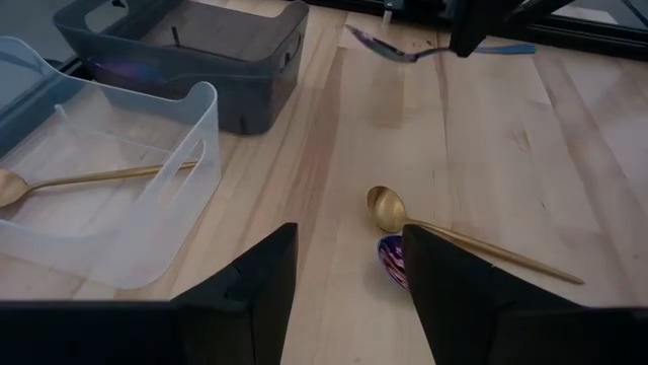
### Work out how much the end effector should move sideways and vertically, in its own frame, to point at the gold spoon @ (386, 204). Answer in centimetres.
It's 3.7 centimetres right and 4.7 centimetres down in the gripper's frame.

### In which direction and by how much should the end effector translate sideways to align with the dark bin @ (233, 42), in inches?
Close to 4.8 inches left.

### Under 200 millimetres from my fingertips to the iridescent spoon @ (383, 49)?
no

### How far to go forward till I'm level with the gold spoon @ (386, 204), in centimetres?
Still 14.2 centimetres.

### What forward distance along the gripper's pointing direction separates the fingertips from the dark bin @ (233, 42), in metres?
I'd say 0.329 metres.

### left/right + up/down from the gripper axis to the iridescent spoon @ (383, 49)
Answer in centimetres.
You'd move 6.7 centimetres right and 7.8 centimetres up.

